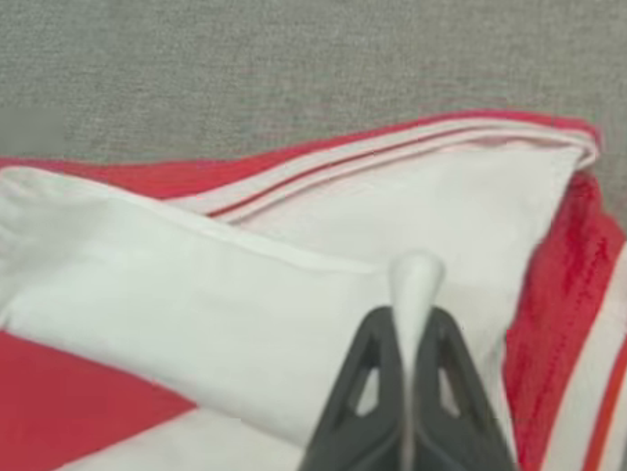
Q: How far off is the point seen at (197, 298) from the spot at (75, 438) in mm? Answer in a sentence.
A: The spot at (75, 438) and the point seen at (197, 298) are 63 mm apart.
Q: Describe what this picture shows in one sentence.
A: A gripper with dark fingers is over a crumpled red and white piece of fabric lying on a grey, textured surface.
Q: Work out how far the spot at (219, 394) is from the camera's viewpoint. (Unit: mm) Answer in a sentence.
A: The spot at (219, 394) sits 146 mm from the camera.
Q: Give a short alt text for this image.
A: Gripper over red and white fabric
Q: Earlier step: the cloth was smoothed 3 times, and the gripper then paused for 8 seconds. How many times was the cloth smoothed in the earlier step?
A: The cloth was smoothed 3 times.
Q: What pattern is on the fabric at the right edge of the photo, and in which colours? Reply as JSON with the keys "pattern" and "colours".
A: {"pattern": "stripes", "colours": ["red", "white"]}
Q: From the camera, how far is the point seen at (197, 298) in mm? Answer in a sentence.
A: The estimated depth of the point seen at (197, 298) from the camera is 155 mm.
